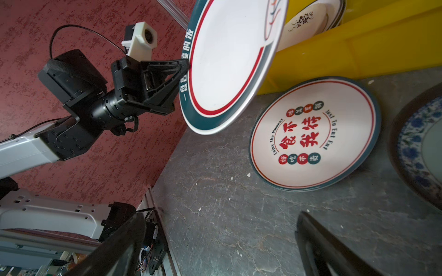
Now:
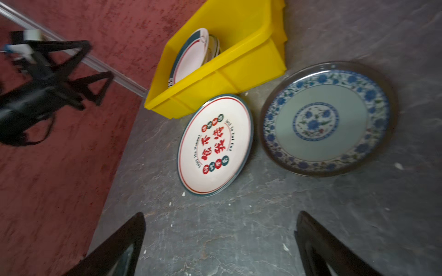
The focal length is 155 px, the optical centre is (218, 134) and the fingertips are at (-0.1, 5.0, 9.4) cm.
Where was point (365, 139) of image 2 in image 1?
out of view
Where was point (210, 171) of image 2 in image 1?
[288, 163]
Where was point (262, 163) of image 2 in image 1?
[378, 182]
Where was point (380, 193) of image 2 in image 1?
out of view
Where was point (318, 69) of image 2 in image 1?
out of view
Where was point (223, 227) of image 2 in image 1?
[293, 231]
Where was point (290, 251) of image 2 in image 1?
out of view
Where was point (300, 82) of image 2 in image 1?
out of view
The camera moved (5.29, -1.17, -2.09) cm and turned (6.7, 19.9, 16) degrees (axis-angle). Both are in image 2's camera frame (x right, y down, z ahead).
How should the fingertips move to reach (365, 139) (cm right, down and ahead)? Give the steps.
Match in image 1: out of view, so can't triangulate
Depth ≈ 16.7 cm
Right of the camera = (x - centre x) * depth / focal length = (365 - 218) * 16.7 / 155 = 15.8 cm
Down from the camera = (y - centre y) * depth / focal length = (139 - 134) * 16.7 / 155 = 0.5 cm
Offset = (right, down, depth) - fingertips = (15.8, 0.5, 16.7) - (-0.1, 5.0, 9.4) = (15.9, -4.5, 7.3) cm
Between the fingers? no
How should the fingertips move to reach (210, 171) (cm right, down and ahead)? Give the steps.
Match in image 1: (288, 163)
Lens distortion: small
Without the rotation = (288, 163) rotated by (-6.7, -19.9, -16) degrees = (238, 166)
Shift in x = 238 - 210 = 28 px
Pixels from centre = 238 - 218 = 20 px
Depth = (focal length * move right - pixels from centre * move ahead) / shift = (155 * 5.29 - 20 * (-2.09)) / 28 = (819.95 - (-41.8)) / 28 = 861.75 / 28 = 30.8 cm
Right of the camera ≈ -1.6 cm
Down from the camera ≈ 6.9 cm
Offset = (right, down, depth) - fingertips = (-1.6, 6.9, 30.8) - (-0.1, 5.0, 9.4) = (-1.5, 1.9, 21.4) cm
Between the fingers? no
